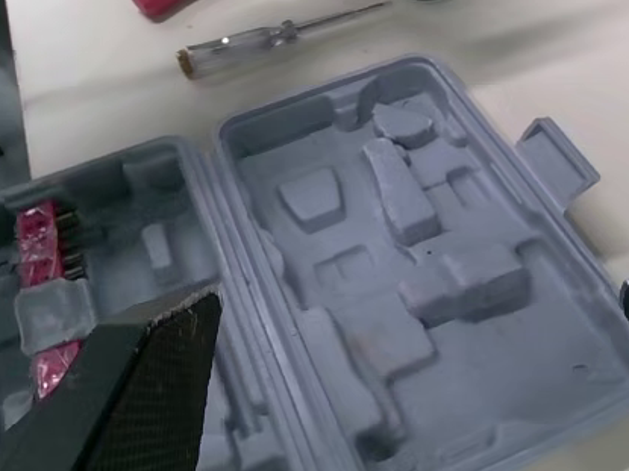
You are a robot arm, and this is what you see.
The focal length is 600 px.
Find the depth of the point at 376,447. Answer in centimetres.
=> 19.9 cm.
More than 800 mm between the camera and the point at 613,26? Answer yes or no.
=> No.
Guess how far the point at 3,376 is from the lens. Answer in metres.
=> 0.244 m.
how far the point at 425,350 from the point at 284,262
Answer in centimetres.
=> 7.0 cm.
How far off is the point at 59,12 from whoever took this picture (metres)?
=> 0.402 m.
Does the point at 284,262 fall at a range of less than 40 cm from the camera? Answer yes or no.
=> Yes.
